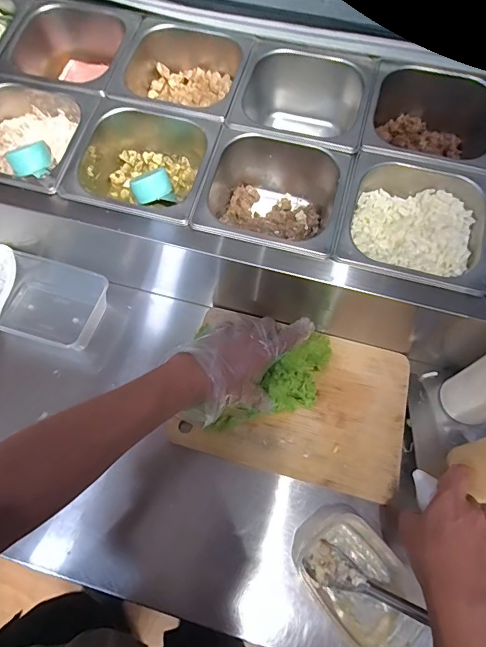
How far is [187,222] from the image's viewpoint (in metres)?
0.486

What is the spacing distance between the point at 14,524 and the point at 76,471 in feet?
0.170

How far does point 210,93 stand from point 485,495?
0.646 meters

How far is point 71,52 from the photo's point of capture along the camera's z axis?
2.159 ft

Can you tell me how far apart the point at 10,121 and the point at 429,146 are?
2.020ft

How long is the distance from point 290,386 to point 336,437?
11.3cm

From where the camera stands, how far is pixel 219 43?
23.92 inches

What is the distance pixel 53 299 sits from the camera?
59.7cm

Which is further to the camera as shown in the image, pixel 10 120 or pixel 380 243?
pixel 10 120

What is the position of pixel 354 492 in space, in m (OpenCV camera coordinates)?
(0.137, 0.209, 0.490)

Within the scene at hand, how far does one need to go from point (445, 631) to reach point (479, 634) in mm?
28

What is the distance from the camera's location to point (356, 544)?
0.462m

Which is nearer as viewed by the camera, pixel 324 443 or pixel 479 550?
pixel 479 550

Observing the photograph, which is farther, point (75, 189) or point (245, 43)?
point (245, 43)

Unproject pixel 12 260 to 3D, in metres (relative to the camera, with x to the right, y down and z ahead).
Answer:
(-0.350, -0.095, 0.604)

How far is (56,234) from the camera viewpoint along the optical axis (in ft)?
2.078

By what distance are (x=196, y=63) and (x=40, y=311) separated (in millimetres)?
461

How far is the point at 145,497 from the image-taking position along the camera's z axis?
2.125 ft

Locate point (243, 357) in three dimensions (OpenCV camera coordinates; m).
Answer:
(0.001, 0.036, 0.426)

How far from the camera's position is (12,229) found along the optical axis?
0.624 m

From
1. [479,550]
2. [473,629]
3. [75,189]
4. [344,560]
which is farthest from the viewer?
[75,189]

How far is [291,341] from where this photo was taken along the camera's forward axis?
467 millimetres

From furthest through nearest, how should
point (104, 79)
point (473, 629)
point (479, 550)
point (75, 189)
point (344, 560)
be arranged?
1. point (104, 79)
2. point (75, 189)
3. point (344, 560)
4. point (479, 550)
5. point (473, 629)
